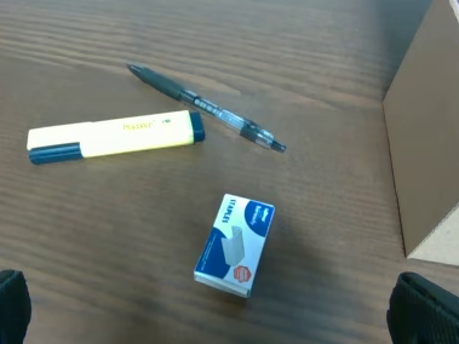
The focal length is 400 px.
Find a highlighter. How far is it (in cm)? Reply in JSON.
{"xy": [139, 133], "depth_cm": 26.5}
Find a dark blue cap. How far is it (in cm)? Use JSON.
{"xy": [59, 153], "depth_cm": 25.6}
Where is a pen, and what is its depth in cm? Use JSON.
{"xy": [253, 133], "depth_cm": 27.7}
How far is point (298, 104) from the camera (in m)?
0.305
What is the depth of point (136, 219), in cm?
23.9
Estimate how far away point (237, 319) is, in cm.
20.4
